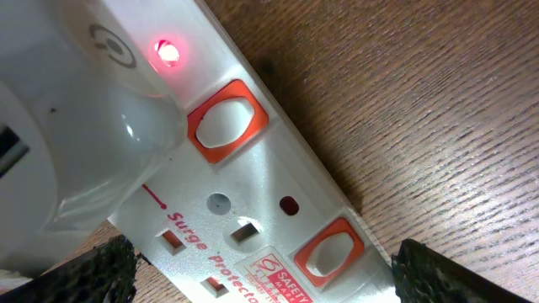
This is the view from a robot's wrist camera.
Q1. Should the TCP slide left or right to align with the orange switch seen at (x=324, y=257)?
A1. right

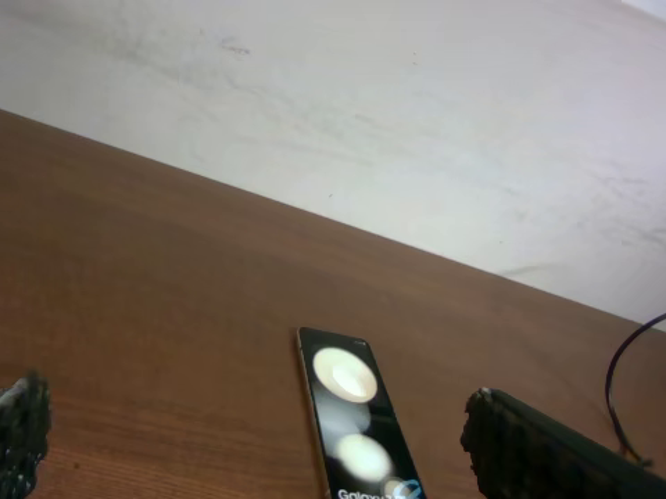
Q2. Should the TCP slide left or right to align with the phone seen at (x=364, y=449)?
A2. right

